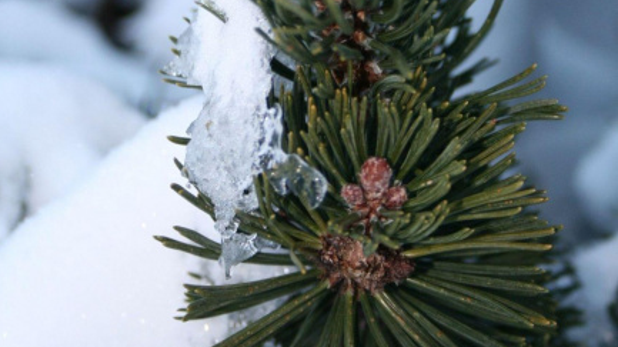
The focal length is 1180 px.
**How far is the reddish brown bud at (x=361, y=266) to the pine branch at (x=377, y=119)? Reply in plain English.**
Around 2.8 centimeters.

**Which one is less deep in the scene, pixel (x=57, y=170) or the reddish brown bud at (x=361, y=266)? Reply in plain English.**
I'd say the reddish brown bud at (x=361, y=266).

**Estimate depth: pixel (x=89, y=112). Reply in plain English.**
Looks like 31.6 centimeters.

